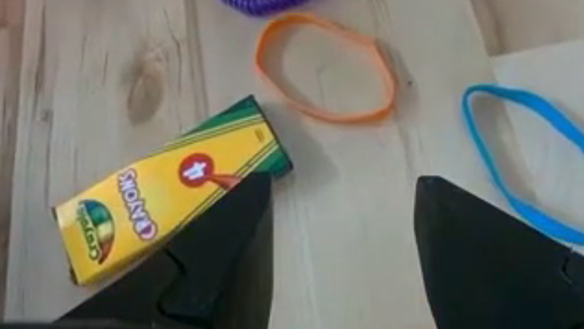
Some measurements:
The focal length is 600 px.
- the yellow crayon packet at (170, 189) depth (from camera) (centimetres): 24.6
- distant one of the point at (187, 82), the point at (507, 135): point at (187, 82)
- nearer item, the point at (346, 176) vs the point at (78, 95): point at (346, 176)
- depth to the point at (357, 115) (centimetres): 25.3
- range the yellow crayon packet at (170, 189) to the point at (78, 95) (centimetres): 8.0
